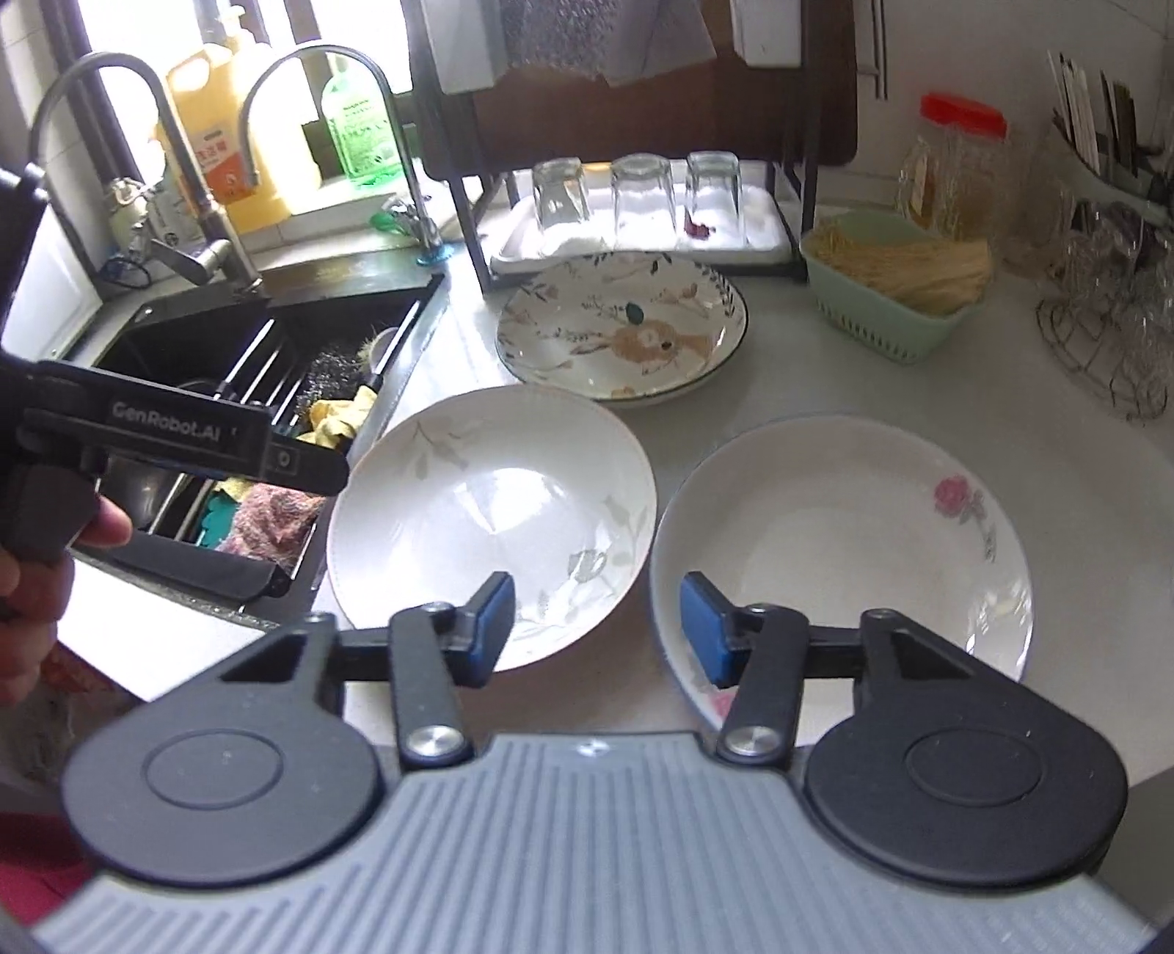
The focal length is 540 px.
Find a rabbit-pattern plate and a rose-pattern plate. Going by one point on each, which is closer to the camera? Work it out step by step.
Rabbit-pattern plate: at (624, 331), depth ≈ 40.6 cm
Rose-pattern plate: at (844, 544), depth ≈ 27.2 cm
Compare the depths: 27.2 < 40.6
Closer to the camera: rose-pattern plate
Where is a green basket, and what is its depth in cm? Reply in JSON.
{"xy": [896, 294], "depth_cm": 33.7}
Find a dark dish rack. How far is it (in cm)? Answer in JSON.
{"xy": [810, 135], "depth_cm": 33.5}
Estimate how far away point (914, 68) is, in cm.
36.6
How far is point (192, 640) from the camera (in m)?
0.278
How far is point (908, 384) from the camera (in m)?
0.347
